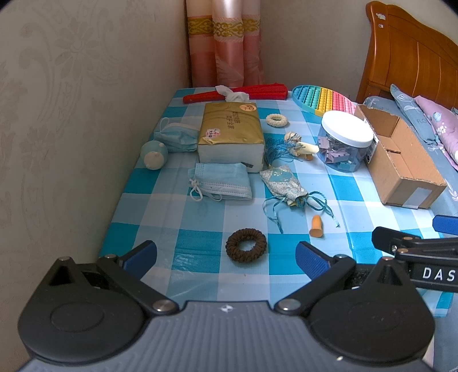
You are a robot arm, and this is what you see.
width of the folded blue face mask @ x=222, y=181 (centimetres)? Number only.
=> 5.1
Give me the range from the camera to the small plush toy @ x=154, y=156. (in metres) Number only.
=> 0.314
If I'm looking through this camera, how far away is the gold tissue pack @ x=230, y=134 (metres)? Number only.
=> 0.299
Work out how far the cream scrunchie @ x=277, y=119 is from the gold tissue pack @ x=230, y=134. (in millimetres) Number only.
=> 190
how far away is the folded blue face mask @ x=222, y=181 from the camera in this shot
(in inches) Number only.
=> 11.3
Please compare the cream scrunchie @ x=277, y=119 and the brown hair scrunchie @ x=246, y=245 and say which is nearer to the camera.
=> brown hair scrunchie
